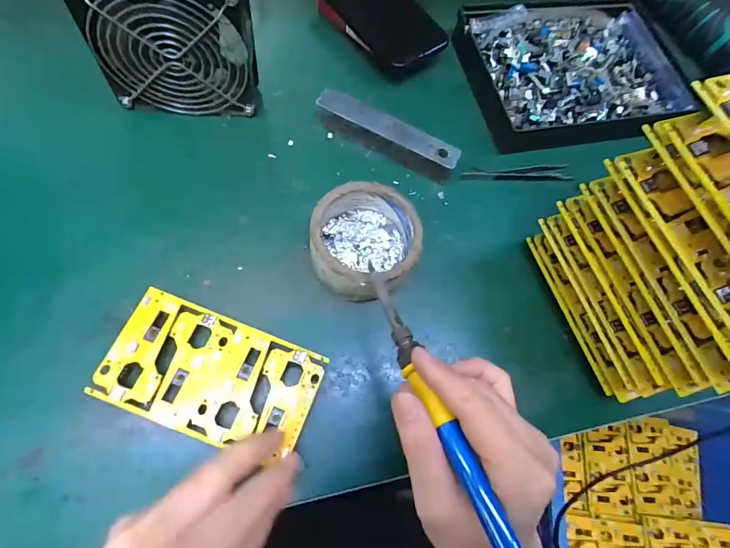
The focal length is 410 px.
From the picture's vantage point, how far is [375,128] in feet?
1.223

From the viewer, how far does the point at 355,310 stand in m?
0.329

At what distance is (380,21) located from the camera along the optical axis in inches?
17.03

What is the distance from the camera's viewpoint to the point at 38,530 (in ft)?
0.822

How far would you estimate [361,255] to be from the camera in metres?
0.342

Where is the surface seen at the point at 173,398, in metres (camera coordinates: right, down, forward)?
(-0.127, 0.082, 0.273)

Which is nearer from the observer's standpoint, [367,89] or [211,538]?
[211,538]

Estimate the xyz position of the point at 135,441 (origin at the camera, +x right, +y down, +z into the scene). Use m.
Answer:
(-0.152, 0.111, 0.273)

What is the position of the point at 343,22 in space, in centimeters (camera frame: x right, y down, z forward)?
(-2.3, -26.9, 44.1)

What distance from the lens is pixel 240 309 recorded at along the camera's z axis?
0.317 metres

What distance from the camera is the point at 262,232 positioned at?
34.6cm

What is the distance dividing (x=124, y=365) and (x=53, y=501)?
0.294 feet

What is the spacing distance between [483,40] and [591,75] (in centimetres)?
11.7

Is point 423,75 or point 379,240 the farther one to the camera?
point 423,75

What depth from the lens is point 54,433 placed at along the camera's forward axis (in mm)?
270

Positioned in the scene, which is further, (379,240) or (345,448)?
(379,240)

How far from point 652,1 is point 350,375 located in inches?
22.43

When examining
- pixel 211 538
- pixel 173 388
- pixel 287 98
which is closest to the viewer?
pixel 211 538

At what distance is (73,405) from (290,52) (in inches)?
14.66

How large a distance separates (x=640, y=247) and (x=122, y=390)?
0.347 m

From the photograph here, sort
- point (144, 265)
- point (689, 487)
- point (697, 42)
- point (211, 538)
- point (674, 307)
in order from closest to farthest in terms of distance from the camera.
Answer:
point (211, 538)
point (674, 307)
point (144, 265)
point (697, 42)
point (689, 487)

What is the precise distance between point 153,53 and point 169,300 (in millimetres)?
193

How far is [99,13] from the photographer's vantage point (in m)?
0.288
